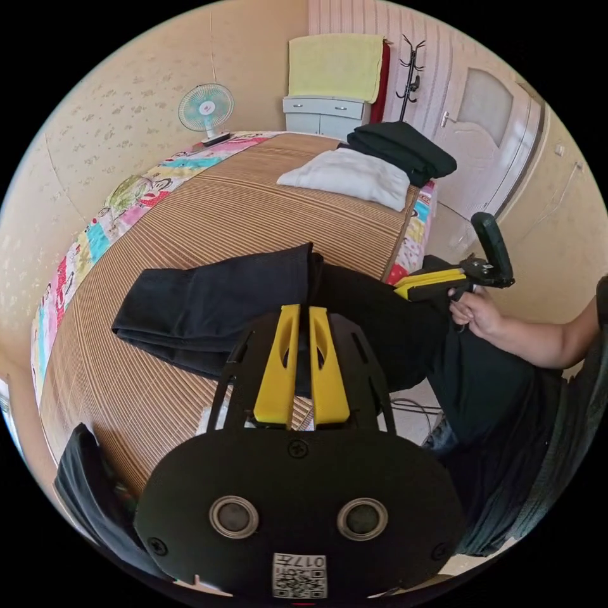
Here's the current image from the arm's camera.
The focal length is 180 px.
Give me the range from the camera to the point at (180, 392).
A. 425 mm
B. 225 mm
B. 225 mm

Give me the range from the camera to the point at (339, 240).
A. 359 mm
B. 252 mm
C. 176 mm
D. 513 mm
A. 359 mm

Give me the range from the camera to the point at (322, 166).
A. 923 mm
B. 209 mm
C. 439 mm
C. 439 mm

